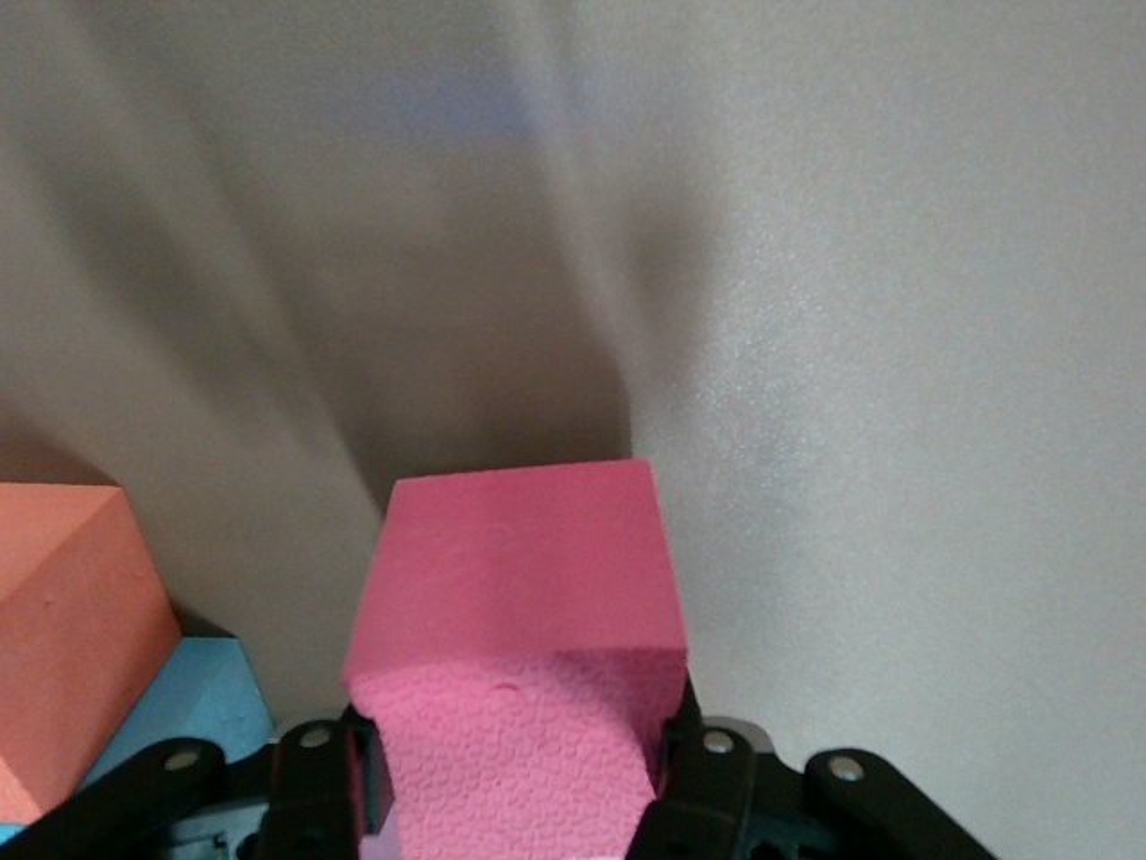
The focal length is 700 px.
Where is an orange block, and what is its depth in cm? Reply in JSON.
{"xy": [90, 631], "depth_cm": 18.2}
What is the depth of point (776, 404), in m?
0.171
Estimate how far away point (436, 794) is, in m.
0.136
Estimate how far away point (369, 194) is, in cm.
14.8
